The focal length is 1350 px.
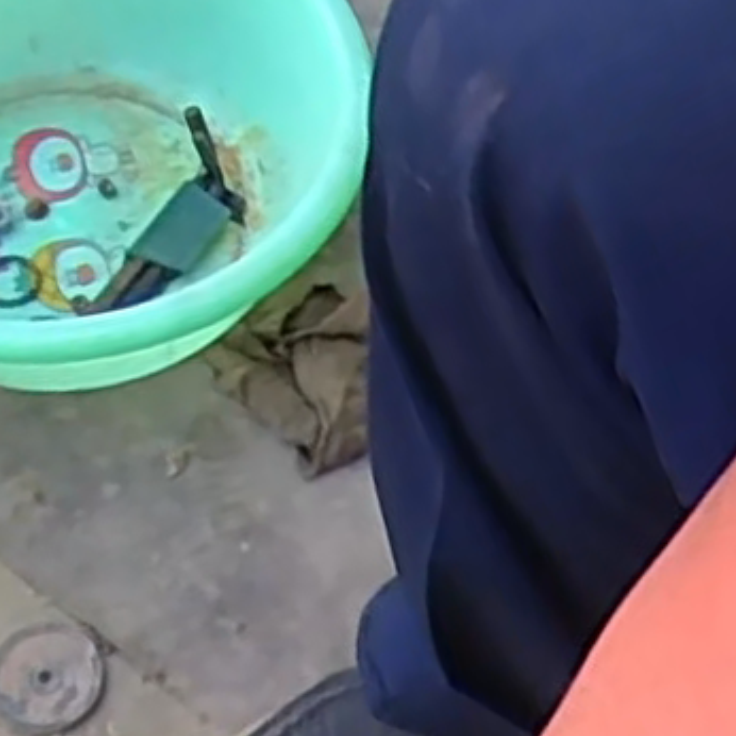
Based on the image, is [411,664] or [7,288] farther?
[7,288]

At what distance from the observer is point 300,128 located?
0.911 meters

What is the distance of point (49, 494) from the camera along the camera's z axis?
0.734 m

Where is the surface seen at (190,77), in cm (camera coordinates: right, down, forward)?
(-11.6, -18.9, 89.1)

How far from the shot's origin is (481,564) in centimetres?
43.5

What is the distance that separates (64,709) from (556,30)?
0.491 meters

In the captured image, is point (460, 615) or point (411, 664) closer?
point (460, 615)

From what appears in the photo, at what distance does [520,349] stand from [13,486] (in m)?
0.464

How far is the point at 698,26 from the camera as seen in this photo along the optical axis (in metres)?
0.274

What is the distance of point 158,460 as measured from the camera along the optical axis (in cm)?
76.2

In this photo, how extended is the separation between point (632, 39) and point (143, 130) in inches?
25.38

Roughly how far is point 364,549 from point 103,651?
0.152 meters

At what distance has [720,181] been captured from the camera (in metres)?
0.275

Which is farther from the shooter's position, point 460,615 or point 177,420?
point 177,420

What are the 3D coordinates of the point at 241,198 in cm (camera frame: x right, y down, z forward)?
(-8.1, -10.7, 86.3)

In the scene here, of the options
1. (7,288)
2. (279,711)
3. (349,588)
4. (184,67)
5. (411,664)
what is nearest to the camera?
(411,664)

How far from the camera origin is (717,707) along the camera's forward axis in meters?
0.271

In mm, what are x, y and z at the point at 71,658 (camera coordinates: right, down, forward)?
(-152, 149, 677)

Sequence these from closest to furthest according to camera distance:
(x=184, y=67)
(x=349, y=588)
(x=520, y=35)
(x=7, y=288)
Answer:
1. (x=520, y=35)
2. (x=349, y=588)
3. (x=7, y=288)
4. (x=184, y=67)

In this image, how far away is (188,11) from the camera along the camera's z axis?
33.51 inches

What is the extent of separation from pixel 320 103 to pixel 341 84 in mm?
22

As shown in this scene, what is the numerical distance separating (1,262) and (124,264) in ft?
0.252

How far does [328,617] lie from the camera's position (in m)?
0.702
